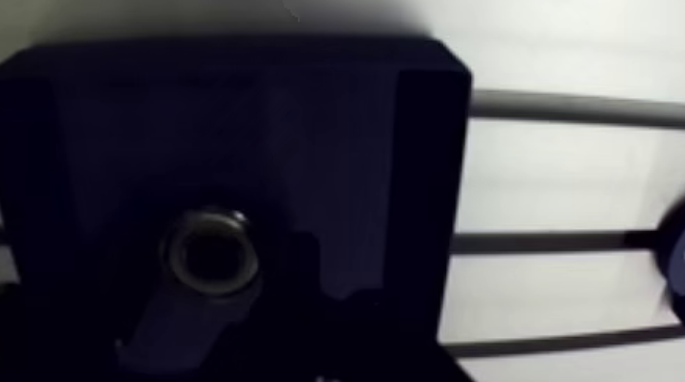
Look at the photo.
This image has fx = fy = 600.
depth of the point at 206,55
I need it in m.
That's 0.142 metres.

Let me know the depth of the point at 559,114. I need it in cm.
18.6 centimetres from the camera.

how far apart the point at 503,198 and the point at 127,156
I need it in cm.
It comes to 12.0 centimetres.

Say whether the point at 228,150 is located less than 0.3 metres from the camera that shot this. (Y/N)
Y

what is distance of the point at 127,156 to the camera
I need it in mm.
The depth is 170 millimetres.

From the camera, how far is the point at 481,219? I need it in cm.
It's roughly 19.6 centimetres from the lens.

